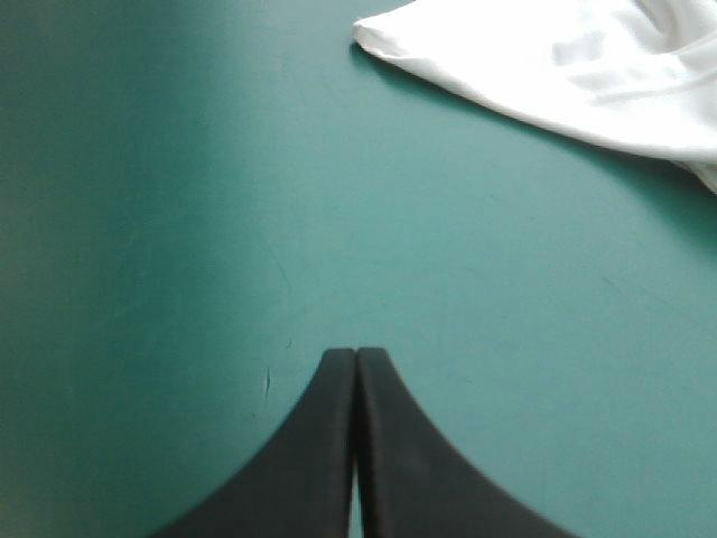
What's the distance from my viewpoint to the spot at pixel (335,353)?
0.112 metres

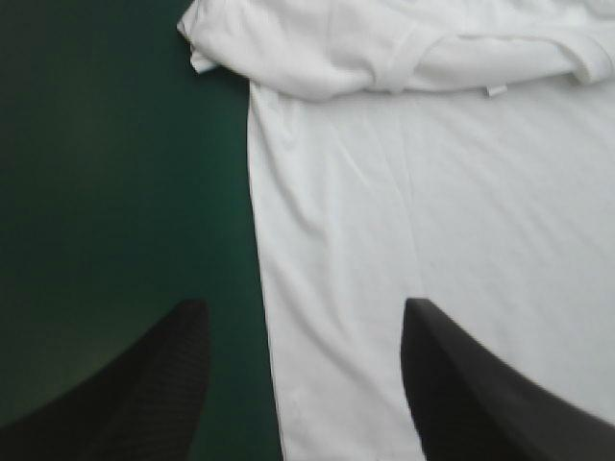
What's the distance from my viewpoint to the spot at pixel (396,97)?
0.408 metres

